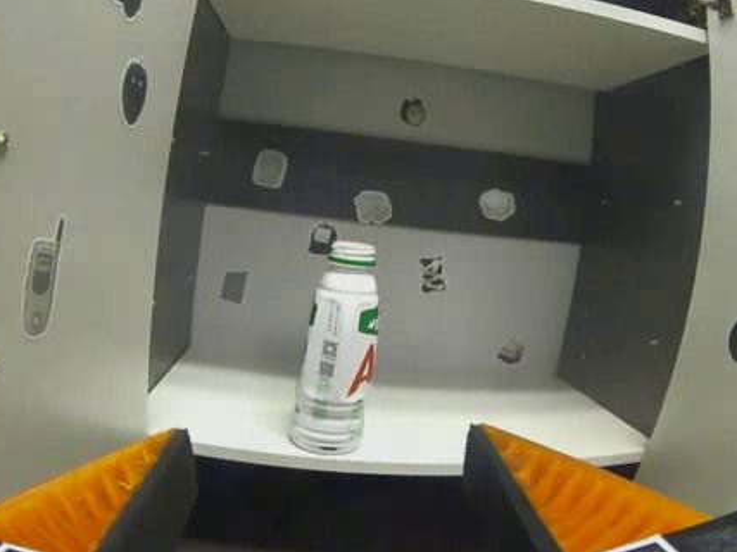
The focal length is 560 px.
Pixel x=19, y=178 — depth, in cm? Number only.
18.0
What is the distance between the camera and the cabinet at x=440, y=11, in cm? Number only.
44.3
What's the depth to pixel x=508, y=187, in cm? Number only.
67.2
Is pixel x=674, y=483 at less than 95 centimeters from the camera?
yes
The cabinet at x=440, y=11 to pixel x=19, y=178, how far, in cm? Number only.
40.6
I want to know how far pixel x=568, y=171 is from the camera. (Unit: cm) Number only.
67.6
